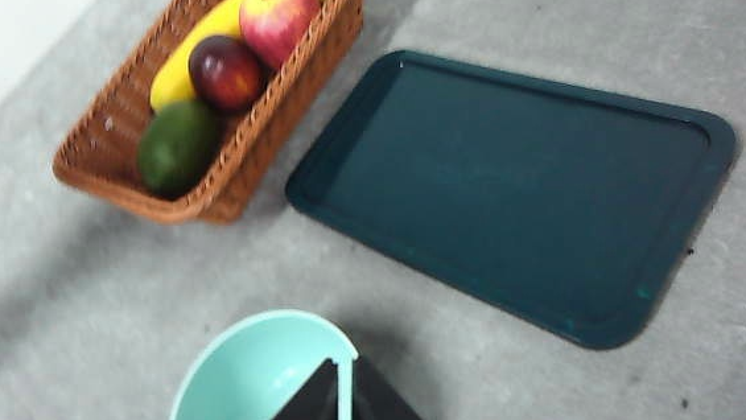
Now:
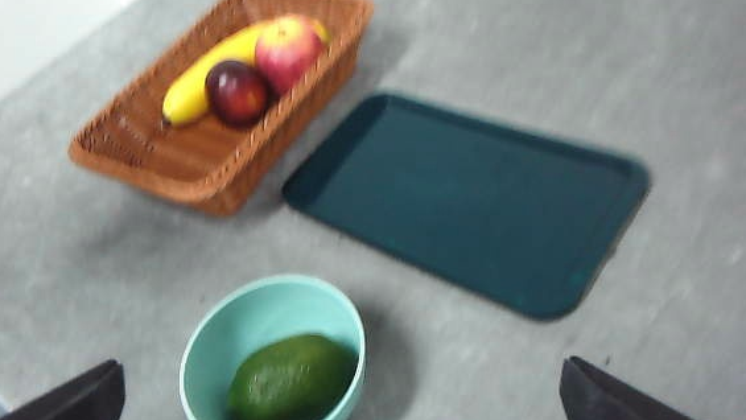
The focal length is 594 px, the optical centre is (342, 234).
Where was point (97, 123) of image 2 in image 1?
[80, 129]
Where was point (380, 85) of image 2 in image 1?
[393, 39]
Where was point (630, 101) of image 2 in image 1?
[708, 30]
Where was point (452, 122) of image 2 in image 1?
[478, 82]
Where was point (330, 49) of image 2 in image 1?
[324, 7]
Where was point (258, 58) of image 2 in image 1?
[243, 30]
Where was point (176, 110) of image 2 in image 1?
[164, 102]
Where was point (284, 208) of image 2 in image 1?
[290, 210]
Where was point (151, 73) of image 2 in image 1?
[133, 60]
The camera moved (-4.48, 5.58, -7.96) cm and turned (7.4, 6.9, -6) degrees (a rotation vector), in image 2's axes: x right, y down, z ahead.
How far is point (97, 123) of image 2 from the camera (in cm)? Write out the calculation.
In image 1: (80, 129)
Lens distortion: small
Corrected for the turn = (80, 129) rotated by (-7.4, -6.9, 6) degrees = (4, 171)
Parallax in x = 4 - 97 = -93 px
Pixels from centre = 4 - 342 = -338 px
Depth = (focal length × move right - pixels from centre × move ahead) / parallax = (594 × (-4.48) - (-338) × (-7.96)) / (-93) = (-2661.12 - 2690.48) / (-93) = -5351.6 / (-93) = 57.5 cm
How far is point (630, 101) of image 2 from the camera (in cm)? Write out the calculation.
In image 1: (708, 30)
Lens distortion: small
Corrected for the turn = (708, 30) rotated by (-7.4, -6.9, 6) degrees = (620, 154)
Parallax in y = 154 - 101 = 53 px
Pixels from centre = 154 - 234 = -80 px
Depth = (focal length × move down - pixels from centre × move ahead) / parallax = (594 × 5.58 - (-80) × (-7.96)) / 53 = (3314.52 - 636.8) / 53 = 2677.72 / 53 = 50.5 cm
